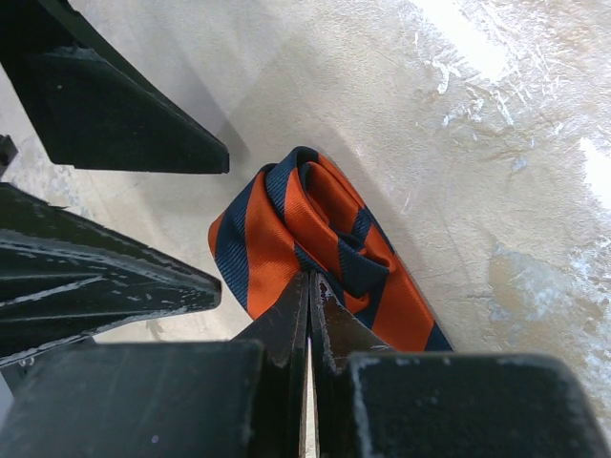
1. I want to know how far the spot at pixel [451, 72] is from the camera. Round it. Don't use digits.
Fourteen centimetres
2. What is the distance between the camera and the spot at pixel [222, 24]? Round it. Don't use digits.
Eighteen centimetres
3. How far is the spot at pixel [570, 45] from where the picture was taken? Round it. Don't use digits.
Twelve centimetres
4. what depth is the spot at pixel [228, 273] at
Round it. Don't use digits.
Sixteen centimetres
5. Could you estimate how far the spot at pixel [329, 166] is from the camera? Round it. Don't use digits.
Sixteen centimetres
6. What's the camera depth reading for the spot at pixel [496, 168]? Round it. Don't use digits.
Fourteen centimetres
